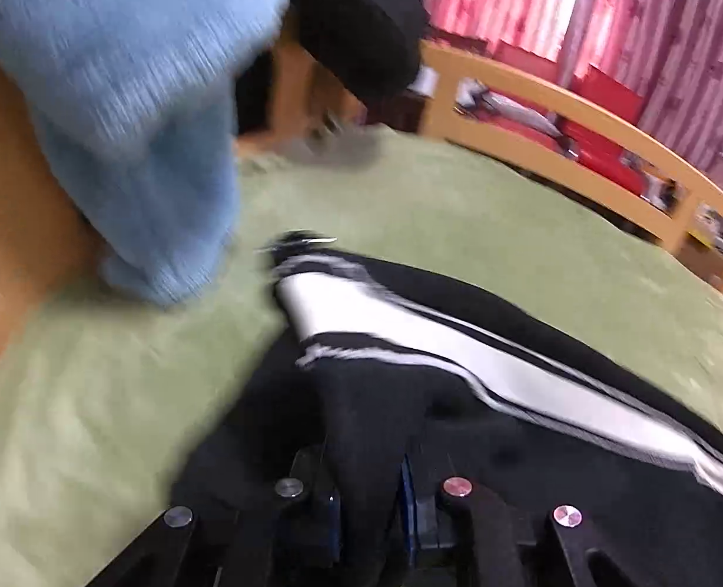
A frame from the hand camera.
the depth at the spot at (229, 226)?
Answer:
about 376 mm
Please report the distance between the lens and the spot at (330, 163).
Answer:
about 649 mm
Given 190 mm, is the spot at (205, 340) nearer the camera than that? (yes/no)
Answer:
no
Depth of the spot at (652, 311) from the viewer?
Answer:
about 486 mm
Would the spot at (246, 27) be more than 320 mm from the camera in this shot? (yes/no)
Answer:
no
